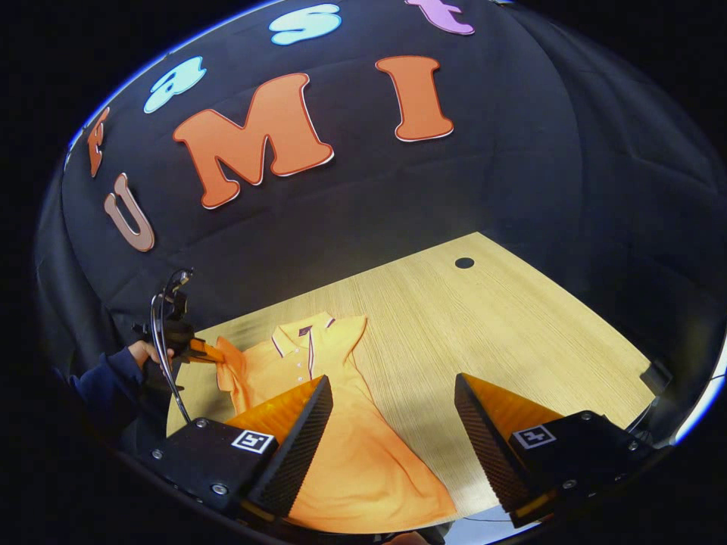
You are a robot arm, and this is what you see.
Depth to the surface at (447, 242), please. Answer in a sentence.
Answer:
From the viewpoint of this photo, the surface at (447, 242) is 71.4 cm away.
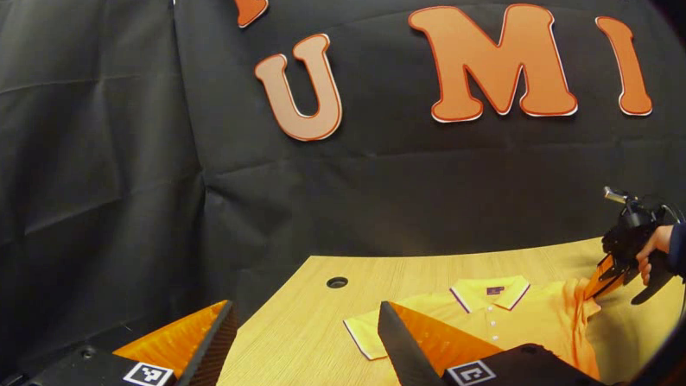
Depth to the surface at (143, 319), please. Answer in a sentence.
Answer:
From the viewpoint of this photo, the surface at (143, 319) is 50.2 cm away.
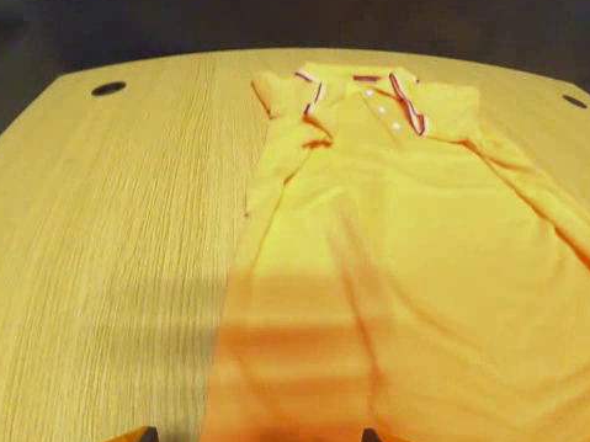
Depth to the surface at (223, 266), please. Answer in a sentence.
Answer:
From the viewpoint of this photo, the surface at (223, 266) is 25.7 cm away.
